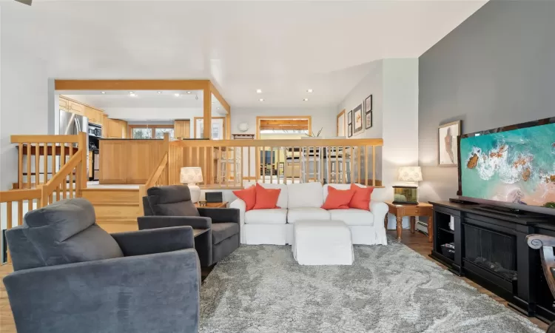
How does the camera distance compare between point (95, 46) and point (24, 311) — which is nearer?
point (24, 311)

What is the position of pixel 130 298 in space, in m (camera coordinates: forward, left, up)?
(1.50, 0.79, -0.71)

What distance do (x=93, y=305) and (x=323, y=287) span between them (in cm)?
174

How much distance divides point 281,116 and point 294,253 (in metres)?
6.55

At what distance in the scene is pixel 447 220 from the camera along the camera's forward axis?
130 inches

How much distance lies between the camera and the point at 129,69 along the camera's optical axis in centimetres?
551

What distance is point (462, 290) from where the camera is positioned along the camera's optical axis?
244cm

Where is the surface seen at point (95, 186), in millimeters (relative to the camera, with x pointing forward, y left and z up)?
(4824, 3151, -352)

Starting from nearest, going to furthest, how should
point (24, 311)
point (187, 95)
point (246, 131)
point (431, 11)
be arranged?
point (24, 311) < point (431, 11) < point (187, 95) < point (246, 131)

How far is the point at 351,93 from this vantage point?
23.4ft

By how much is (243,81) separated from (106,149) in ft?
10.6

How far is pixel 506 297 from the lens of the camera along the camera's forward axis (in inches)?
88.7

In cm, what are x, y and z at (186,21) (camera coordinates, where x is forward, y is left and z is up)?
(362, 118, 188)

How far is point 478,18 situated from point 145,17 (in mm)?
4127

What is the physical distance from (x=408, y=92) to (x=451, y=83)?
103 cm

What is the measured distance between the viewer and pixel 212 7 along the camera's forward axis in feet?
10.9

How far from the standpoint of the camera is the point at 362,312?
2.04m

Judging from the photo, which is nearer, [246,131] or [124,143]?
[124,143]

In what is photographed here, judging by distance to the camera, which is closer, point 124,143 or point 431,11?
point 431,11

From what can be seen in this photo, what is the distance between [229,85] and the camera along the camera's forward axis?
22.0 ft

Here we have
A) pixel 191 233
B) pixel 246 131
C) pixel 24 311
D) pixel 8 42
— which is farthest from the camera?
pixel 246 131

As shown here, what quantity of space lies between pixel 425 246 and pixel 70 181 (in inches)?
205

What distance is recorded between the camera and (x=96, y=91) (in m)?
6.36
